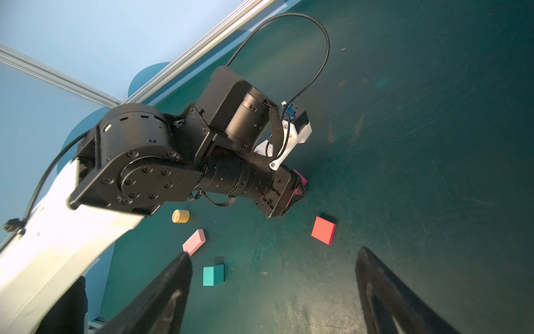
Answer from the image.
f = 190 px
Prompt: Does the gripper have to shift right to be in line with the pink block at pixel 195,241, which stays put? Return a boolean.
Response: False

Prompt: Is the teal cube at pixel 214,273 to the right of the red cube at pixel 323,227 or to the left of it, in the image?
Response: left

Prompt: quick depth q: does the red cube at pixel 323,227 need to go farther from the cam or closer to the cam to get to the pink block at pixel 195,241?
Response: farther

